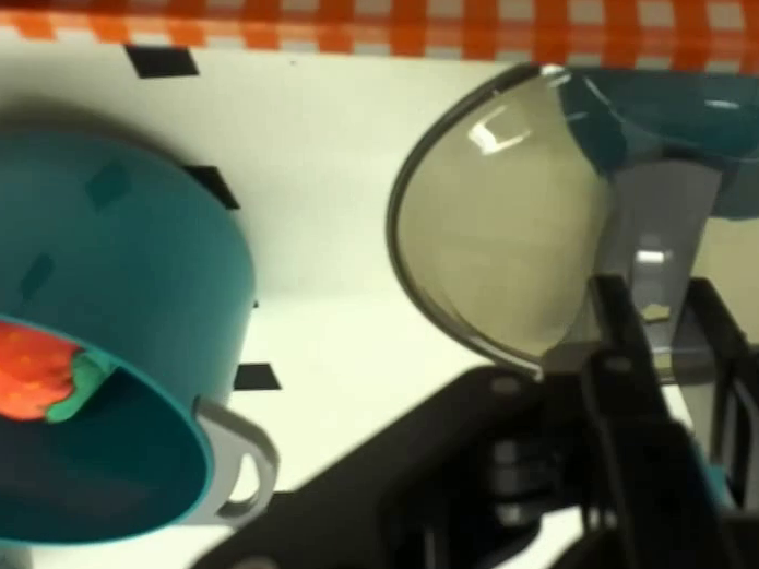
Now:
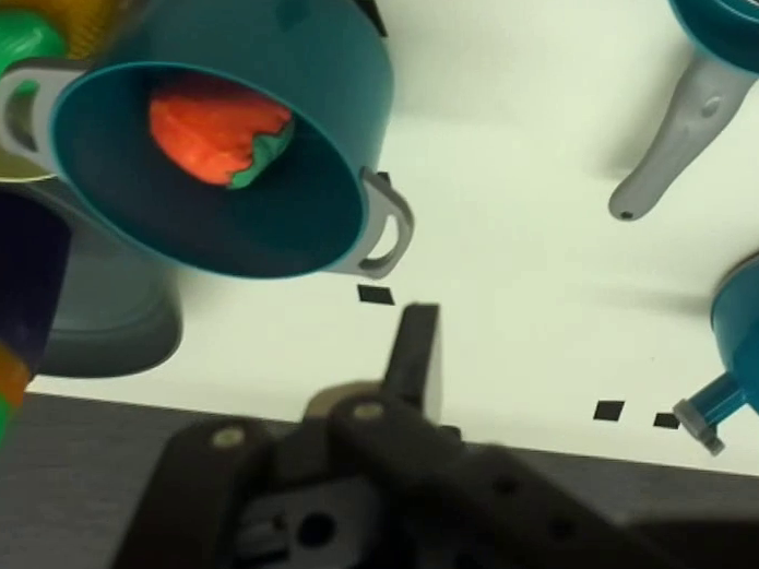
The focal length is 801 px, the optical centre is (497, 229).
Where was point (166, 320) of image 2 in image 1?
[15, 567]
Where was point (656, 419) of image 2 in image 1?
out of view
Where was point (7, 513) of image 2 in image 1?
out of view
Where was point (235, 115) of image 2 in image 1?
[45, 331]
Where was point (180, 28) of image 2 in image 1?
out of view
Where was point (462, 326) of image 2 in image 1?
hidden
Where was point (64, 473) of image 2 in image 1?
out of view
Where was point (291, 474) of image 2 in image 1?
on the gripper
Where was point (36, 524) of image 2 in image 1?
out of view
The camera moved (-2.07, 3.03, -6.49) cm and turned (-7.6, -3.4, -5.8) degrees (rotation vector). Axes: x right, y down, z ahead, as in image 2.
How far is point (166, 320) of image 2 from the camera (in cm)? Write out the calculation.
Same point in image 1: (15, 567)
Lens distortion: small
With the camera's turn undone = (15, 567) rotated by (7.6, 3.4, 5.8) degrees = (71, 396)
Disparity in x = 71 - 166 = -95 px
Pixels from centre = 71 - 497 = -426 px
Depth = (focal length * move right - pixels from centre * move ahead) / disparity = (801 * (-2.07) - (-426) * (-6.49)) / (-95) = (-1658.07 - 2764.74) / (-95) = -4422.81 / (-95) = 46.6 cm
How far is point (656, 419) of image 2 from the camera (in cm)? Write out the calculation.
Same point in image 1: out of view, so can't triangulate
Depth by eye: about 57.4 cm
